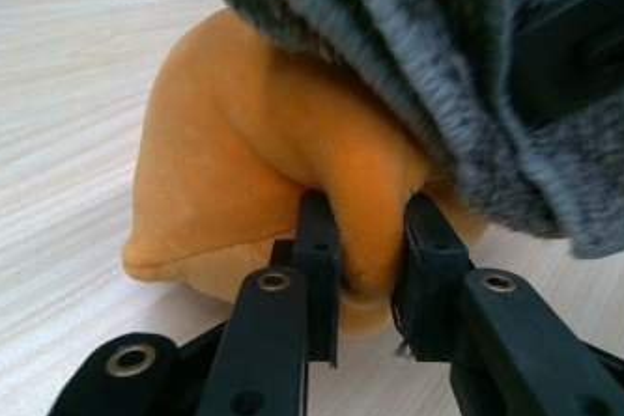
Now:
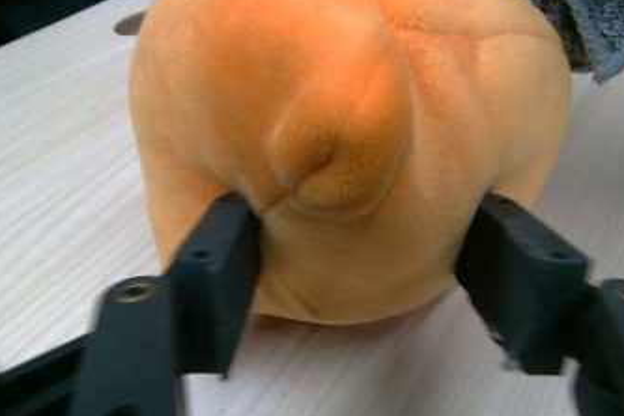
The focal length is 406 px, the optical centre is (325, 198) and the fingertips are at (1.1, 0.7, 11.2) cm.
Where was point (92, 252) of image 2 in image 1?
[44, 197]
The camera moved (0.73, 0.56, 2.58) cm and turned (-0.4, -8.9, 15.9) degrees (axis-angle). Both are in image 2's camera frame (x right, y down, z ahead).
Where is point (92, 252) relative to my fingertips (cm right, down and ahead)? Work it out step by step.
In image 1: (44, 197)
Lens distortion: small
With the camera's turn undone = (44, 197) rotated by (0.4, 8.9, -15.9) degrees = (137, 257)
Disparity in x = 137 − 92 = 45 px
Pixels from centre = 137 − 325 = -188 px
Depth = (focal length × move right − pixels from centre × move ahead) ÷ disparity = (406 × 0.73 − (-188) × 2.58) ÷ 45 = (296.38 − (-485.04)) ÷ 45 = 781.42 ÷ 45 = 17.4 cm
Right of the camera = (x − centre x) × depth ÷ focal length = (92 − 325) × 17.4 ÷ 406 = -10.0 cm
Down from the camera = (y − centre y) × depth ÷ focal length = (252 − 198) × 17.4 ÷ 406 = 2.3 cm
From the fingertips = (right, down, depth) − fingertips = (-10.0, 2.3, 17.4) − (1.1, 0.7, 11.2) = (-11.1, 1.6, 6.2) cm
Would closing now pinch that exact spot? no
